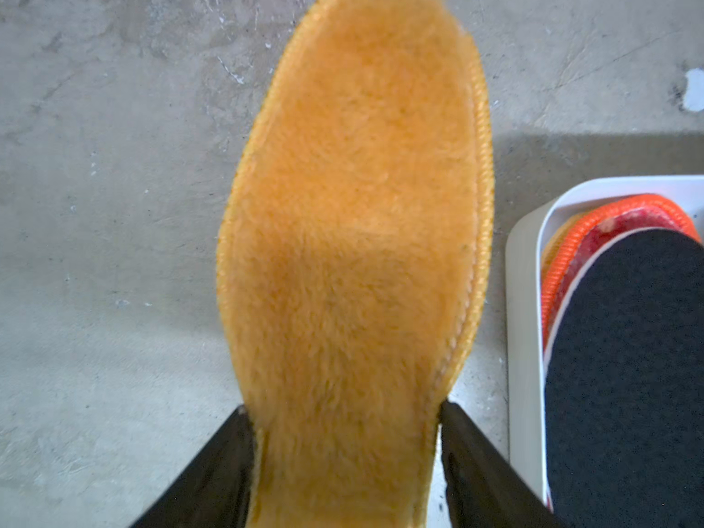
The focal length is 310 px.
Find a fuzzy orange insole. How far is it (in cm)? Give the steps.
Pixel: (356, 234)
Edges: (217, 253), (489, 253)
Span in the image = 489 - 217 = 272 px
Physical span ≈ 7.7 cm
Distance = focal length × physical span / span in the image = 310 × 7.7 / 272 = 8.8 cm
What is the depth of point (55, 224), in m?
0.162
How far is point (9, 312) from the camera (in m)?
0.161
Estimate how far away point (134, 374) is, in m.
0.160
